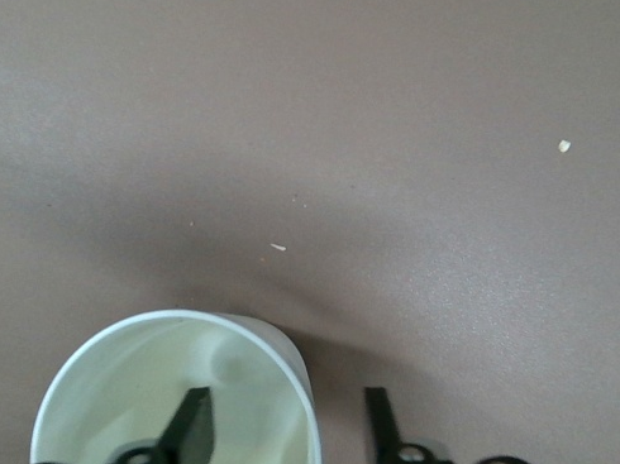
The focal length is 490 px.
Operator: Distance of the spot at pixel x=446, y=397 relative to the spot at pixel x=148, y=224? In inches, please. Digits only.
Robot: 5.7
Operator: What is the distance between the camera and the spot at pixel x=420, y=109? In inches, please. Digits only.
Robot: 8.2
Operator: Tell me how far into the scene the spot at pixel x=148, y=224 sits, measured from the camera. In inches, please. Digits only.
Robot: 8.3
Operator: From where this photo was taken, how far away is the spot at pixel x=163, y=84? In inches, please. Digits only.
Robot: 8.5
Operator: the depth at the spot at pixel x=583, y=0? In inches, please. Digits only.
Robot: 8.1
Operator: What depth would a depth sensor at the camera report for the spot at pixel x=341, y=37? In inches, please. Digits only.
Robot: 8.3
Operator: what depth is the spot at pixel x=311, y=286 at
In inches, please. Digits only.
Robot: 8.1
Operator: For this image, determine the depth of the spot at pixel x=446, y=397. In inches, please. Digits only.
Robot: 7.8
